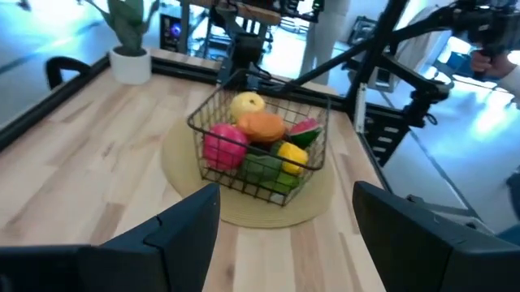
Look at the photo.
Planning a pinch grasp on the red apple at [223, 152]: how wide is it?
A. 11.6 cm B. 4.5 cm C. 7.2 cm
C.
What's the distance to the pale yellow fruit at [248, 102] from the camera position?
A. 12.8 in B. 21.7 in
B.
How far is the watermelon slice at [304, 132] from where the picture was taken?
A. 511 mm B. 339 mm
A.
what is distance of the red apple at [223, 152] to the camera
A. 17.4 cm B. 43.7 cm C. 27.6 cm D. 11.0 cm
B.
